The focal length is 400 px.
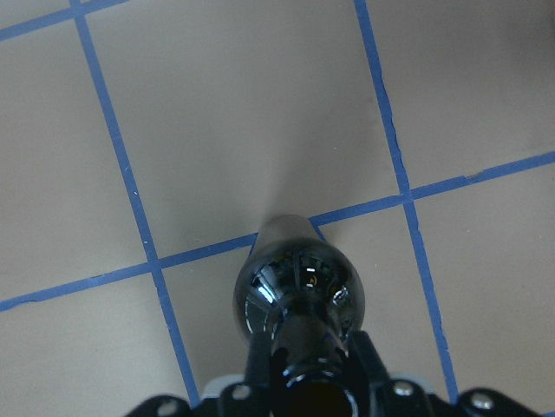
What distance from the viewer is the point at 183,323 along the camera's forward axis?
382mm

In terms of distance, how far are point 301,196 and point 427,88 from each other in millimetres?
147

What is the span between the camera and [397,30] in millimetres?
351

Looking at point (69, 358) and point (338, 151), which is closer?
point (338, 151)

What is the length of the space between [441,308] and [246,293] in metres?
0.237

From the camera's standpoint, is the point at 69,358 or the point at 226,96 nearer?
the point at 226,96

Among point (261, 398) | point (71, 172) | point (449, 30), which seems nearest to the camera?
point (261, 398)

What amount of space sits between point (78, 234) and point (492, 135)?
39.1 cm

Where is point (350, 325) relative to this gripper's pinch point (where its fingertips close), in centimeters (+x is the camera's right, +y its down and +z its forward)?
(2.3, 0.0, 4.2)

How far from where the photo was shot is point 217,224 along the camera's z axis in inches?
14.66

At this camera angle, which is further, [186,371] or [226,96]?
[186,371]

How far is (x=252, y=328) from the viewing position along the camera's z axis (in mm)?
207

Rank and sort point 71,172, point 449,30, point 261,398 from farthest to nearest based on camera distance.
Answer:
point 71,172 > point 449,30 > point 261,398

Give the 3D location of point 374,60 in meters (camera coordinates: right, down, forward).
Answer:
(0.081, -0.129, 0.354)

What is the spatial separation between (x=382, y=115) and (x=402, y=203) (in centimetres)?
8.1

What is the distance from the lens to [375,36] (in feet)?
1.156

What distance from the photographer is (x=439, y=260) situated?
14.50 inches

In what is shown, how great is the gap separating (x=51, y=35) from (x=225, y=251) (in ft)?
0.825

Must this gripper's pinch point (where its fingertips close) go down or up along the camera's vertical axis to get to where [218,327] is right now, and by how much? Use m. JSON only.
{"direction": "down", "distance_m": 0.055}

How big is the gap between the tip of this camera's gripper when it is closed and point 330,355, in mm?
28

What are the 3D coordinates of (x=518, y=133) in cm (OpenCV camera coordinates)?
(21.0, -6.5, 35.6)

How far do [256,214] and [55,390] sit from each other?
0.265 m

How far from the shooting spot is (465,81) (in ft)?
1.159

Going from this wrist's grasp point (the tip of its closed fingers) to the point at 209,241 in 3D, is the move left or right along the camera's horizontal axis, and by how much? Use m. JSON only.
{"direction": "left", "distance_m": 0.079}

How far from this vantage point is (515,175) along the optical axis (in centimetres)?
35.9

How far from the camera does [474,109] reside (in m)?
0.355

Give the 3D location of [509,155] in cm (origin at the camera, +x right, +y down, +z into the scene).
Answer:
(20.3, -4.5, 35.8)
